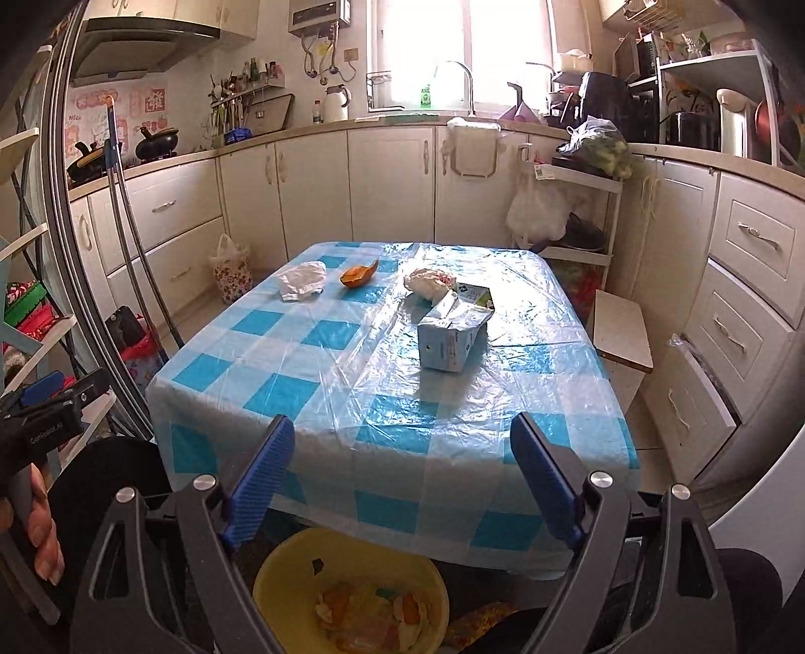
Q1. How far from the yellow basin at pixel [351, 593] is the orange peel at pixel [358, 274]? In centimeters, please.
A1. 53.1 cm

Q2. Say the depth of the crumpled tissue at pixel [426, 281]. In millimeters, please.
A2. 394 mm

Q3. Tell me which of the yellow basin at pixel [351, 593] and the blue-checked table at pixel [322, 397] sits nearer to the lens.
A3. the blue-checked table

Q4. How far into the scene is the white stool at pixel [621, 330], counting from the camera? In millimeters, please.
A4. 664 mm

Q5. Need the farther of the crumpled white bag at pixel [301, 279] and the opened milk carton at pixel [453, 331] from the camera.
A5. the crumpled white bag

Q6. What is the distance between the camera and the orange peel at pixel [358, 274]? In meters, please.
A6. 0.468 m

